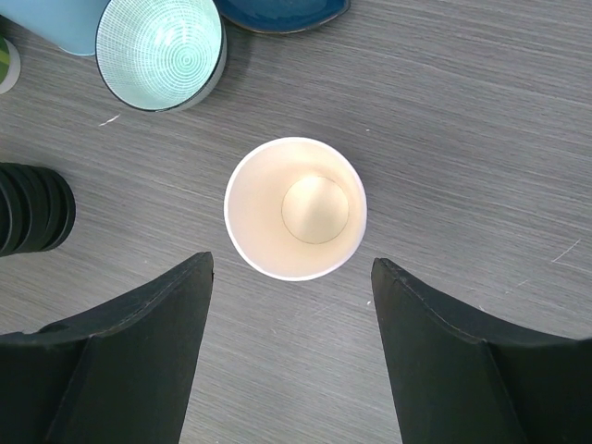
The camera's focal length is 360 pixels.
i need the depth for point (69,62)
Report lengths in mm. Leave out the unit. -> 369
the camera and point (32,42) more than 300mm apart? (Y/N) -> Y
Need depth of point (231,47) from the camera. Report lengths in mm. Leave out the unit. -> 338
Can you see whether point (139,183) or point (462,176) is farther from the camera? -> point (139,183)
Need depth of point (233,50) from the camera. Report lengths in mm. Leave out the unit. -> 338
